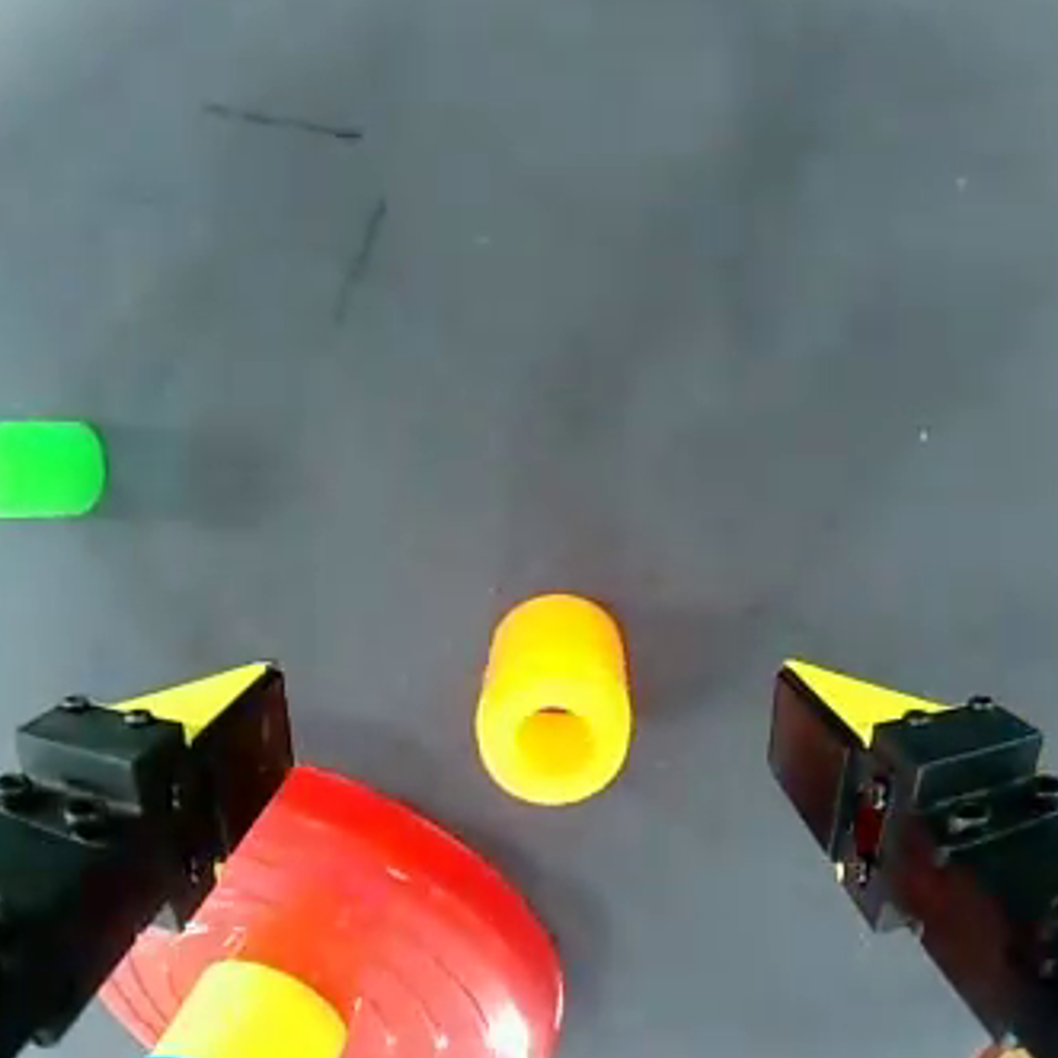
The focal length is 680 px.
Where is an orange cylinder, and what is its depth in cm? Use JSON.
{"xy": [551, 701], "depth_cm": 11.2}
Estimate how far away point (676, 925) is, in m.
0.16
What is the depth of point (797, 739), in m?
0.10
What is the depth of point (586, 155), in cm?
16.5
